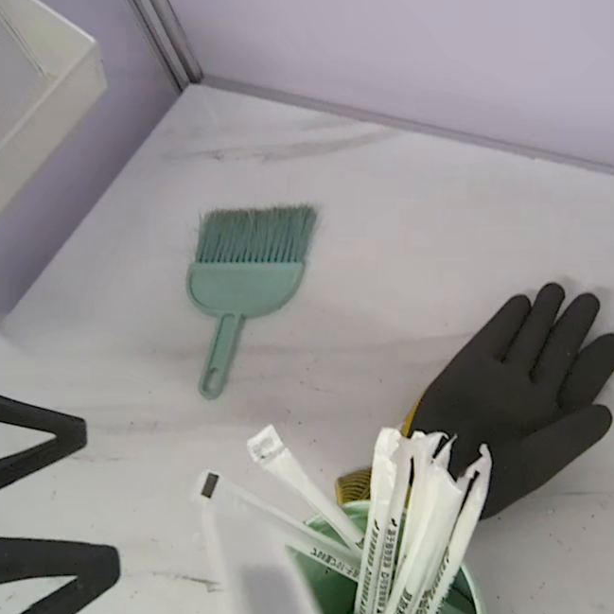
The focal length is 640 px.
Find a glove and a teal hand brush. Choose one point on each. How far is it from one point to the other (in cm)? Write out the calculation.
Glove: at (512, 394), depth ≈ 45.2 cm
Teal hand brush: at (247, 268), depth ≈ 60.5 cm
Gap in the image plane ≈ 22.3 cm
Depth gap = 60.5 − 45.2 = 15.3 cm
Distance = √(gap in the image plane² + depth gap²) = √(22.3² + 15.3²) = 27.0 cm
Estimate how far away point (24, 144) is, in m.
0.53
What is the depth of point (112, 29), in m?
0.72
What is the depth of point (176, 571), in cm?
48.9
